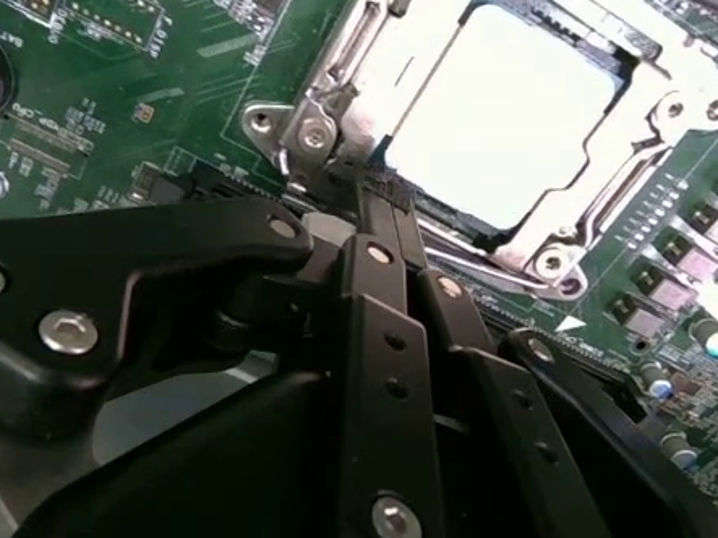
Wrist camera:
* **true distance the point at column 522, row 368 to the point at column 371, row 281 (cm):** 3
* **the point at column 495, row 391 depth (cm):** 9
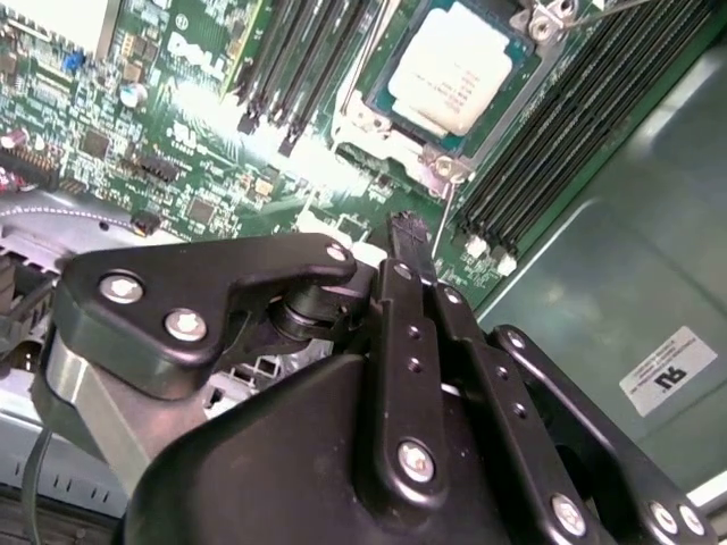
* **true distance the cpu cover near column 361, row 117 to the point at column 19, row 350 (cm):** 20
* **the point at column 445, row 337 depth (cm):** 11
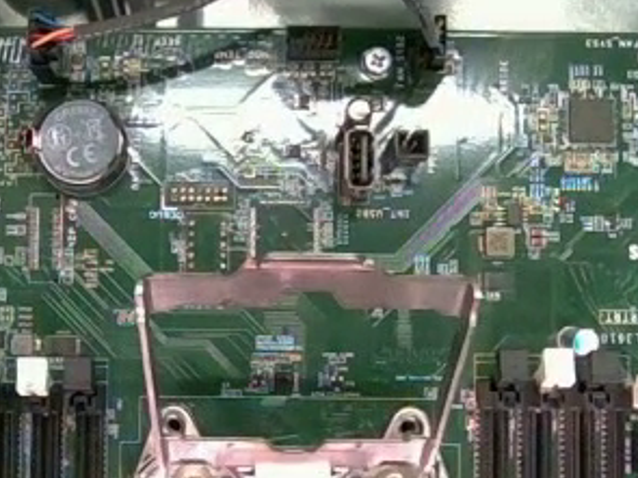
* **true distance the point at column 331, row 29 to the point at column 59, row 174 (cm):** 7
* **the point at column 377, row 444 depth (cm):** 20
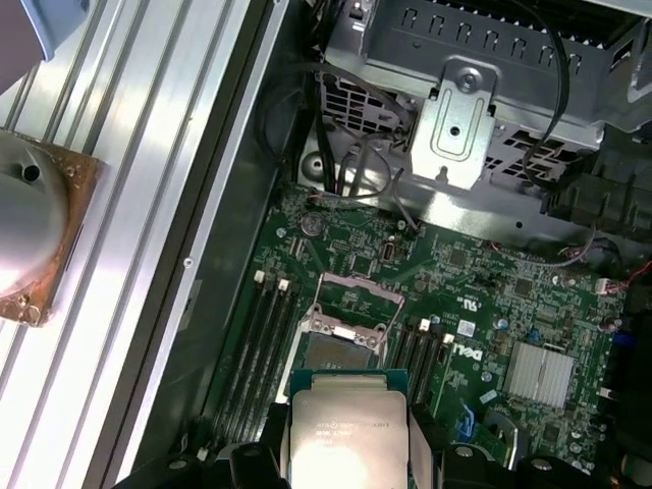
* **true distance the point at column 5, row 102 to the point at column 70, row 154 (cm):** 9
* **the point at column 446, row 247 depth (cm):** 34
